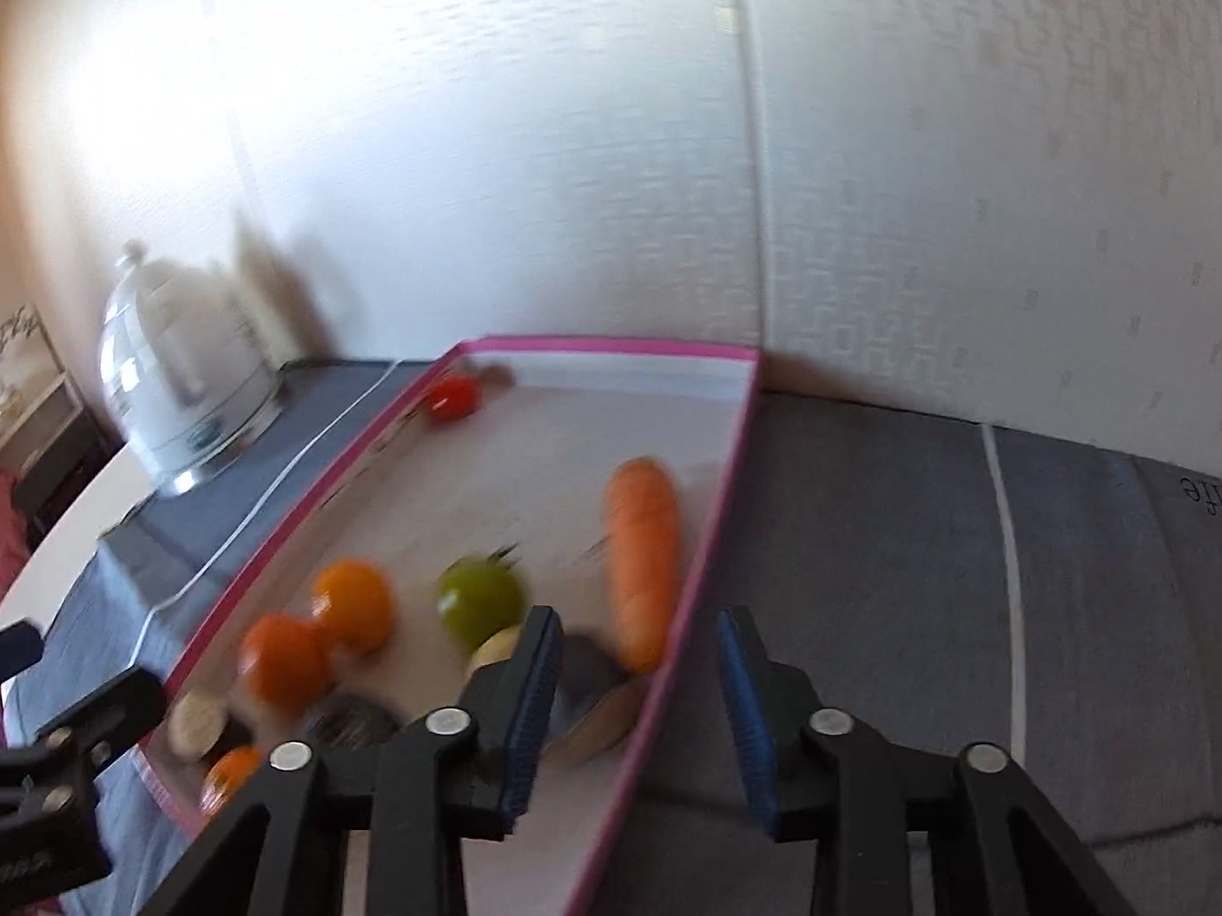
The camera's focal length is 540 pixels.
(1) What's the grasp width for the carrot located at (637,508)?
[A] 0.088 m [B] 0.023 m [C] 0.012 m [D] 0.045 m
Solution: [B] 0.023 m
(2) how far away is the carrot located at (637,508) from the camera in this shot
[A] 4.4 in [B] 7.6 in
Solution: [B] 7.6 in
